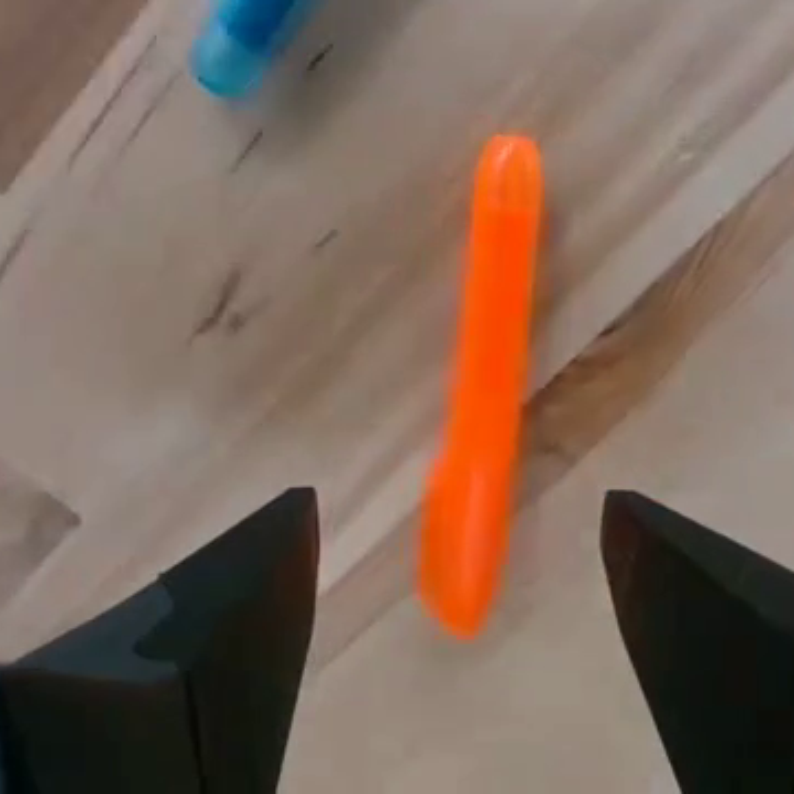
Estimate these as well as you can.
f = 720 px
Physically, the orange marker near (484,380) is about 8.9 centimetres in length.
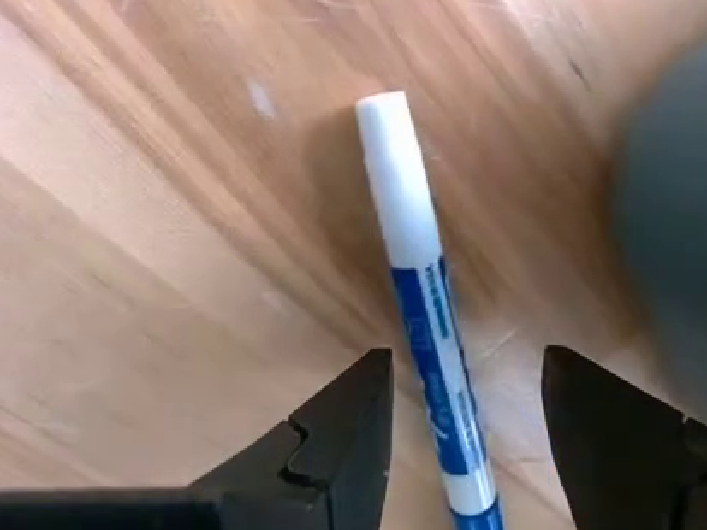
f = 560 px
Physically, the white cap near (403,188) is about 3.2 centimetres in length.
